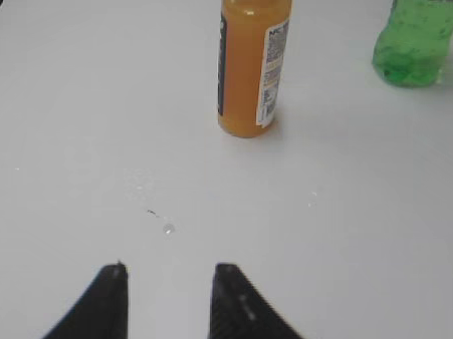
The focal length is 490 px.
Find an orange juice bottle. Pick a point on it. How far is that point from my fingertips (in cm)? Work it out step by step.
Where the fingertips would meet: pixel (167, 303), depth ~ 12.0 cm
Orange juice bottle: pixel (251, 55), depth ~ 37.2 cm
Forward = object depth - fingertip depth = 37.2 - 12.0 = 25.2 cm
Right of the fingertips ~ 6.8 cm
Down from the fingertips ~ -11.8 cm
Total distance = sqrt(forward**2 + right**2 + down**2) = sqrt(25.2**2 + 6.8**2 + (-11.8)**2) = 28.6 cm
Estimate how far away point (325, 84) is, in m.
0.49
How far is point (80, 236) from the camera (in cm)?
40.0
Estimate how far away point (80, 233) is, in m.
0.40
